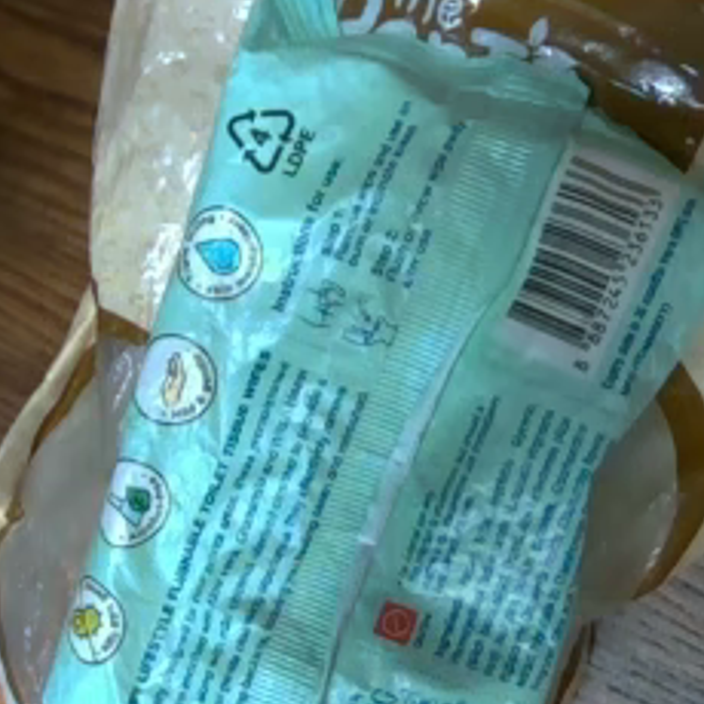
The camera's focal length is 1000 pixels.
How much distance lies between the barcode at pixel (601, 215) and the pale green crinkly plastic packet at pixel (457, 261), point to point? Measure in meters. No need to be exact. 0.02 m
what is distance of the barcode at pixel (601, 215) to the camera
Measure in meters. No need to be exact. 0.13 m
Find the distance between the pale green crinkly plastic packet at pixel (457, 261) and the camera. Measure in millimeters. 134 mm
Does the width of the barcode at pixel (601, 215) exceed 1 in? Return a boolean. False
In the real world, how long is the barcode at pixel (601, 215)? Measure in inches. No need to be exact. 1 in
